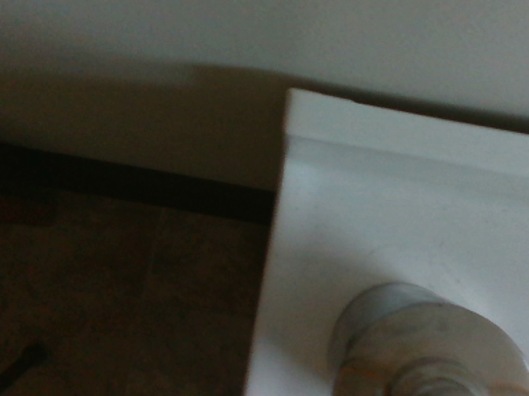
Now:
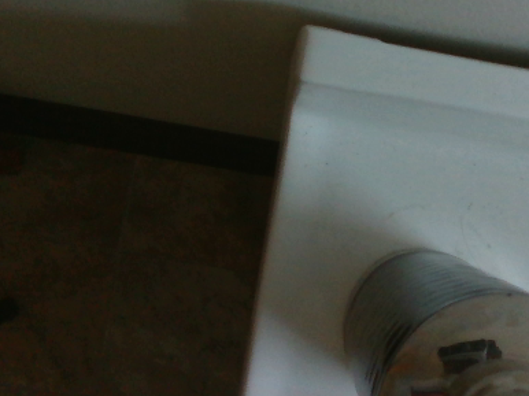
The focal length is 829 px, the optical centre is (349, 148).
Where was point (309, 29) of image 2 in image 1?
[292, 91]
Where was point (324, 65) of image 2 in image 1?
[307, 121]
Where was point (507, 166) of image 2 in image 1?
[474, 210]
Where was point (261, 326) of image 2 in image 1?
[257, 351]
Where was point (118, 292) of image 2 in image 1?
[141, 339]
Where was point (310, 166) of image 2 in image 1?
[301, 209]
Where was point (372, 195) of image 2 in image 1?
[354, 235]
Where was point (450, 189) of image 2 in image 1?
[423, 230]
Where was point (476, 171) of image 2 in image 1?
[446, 215]
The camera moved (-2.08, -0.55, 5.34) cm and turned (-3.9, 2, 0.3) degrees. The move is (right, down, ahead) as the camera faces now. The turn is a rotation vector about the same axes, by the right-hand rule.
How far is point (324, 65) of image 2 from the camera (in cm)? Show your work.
In image 1: (307, 121)
Lens distortion: small
With the camera's turn undone = (307, 121) rotated by (3.9, -2, -0.3) degrees = (277, 64)
Parallax in x = 277 - 324 = -47 px
Pixels from centre = 277 - 349 = -72 px
Depth = (focal length * move right - pixels from centre * move ahead) / parallax = (829 * (-2.08) - (-72) * 5.34) / (-47) = (-1724.32 - (-384.48)) / (-47) = -1339.84 / (-47) = 28.5 cm
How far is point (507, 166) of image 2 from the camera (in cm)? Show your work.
In image 1: (474, 210)
Lens distortion: small
With the camera's turn undone = (474, 210) rotated by (3.9, -2, -0.3) degrees = (444, 153)
Parallax in x = 444 - 507 = -63 px
Pixels from centre = 444 - 349 = 95 px
Depth = (focal length * move right - pixels from centre * move ahead) / parallax = (829 * (-2.08) - 95 * 5.34) / (-63) = (-1724.32 - 507.3) / (-63) = -2231.62 / (-63) = 35.4 cm
